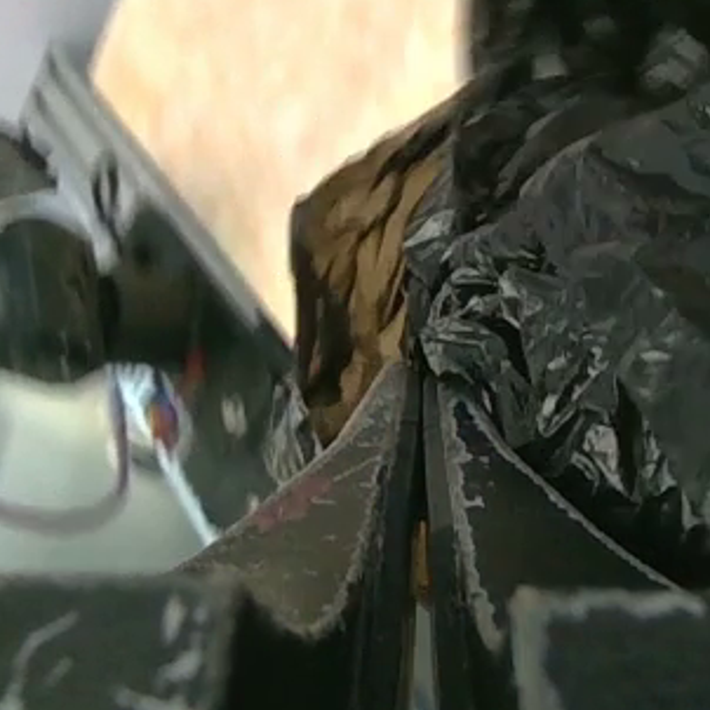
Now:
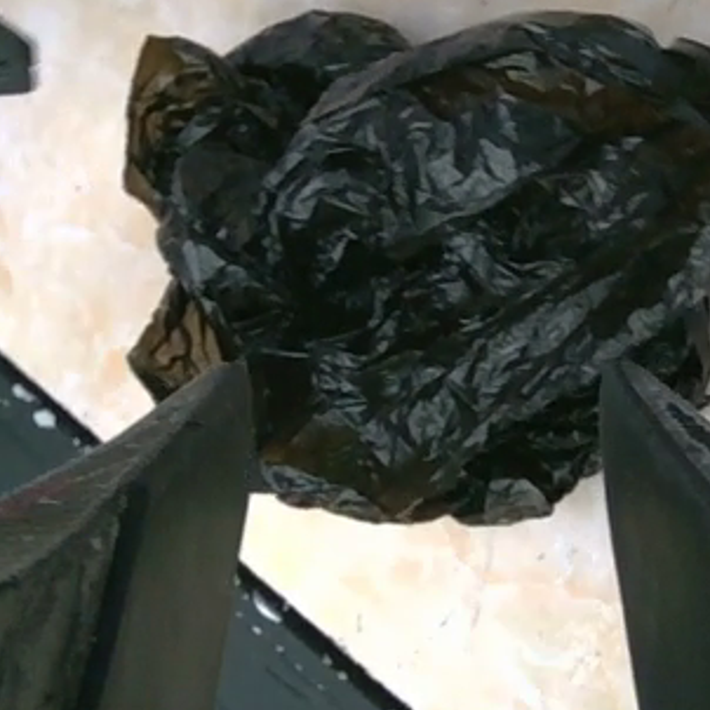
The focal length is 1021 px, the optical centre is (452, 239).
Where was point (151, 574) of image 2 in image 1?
on the gripper
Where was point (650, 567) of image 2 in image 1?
on the gripper
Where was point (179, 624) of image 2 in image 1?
on the gripper
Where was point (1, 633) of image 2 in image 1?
on the gripper
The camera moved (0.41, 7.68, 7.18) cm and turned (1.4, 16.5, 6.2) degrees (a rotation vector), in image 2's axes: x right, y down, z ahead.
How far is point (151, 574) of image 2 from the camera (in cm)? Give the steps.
Same point in image 1: it moves with the camera, so can't triangulate
Depth by eye ~ 9.2 cm
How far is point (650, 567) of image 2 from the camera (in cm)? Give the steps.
Same point in image 1: it moves with the camera, so can't triangulate
Depth by eye ~ 11.0 cm
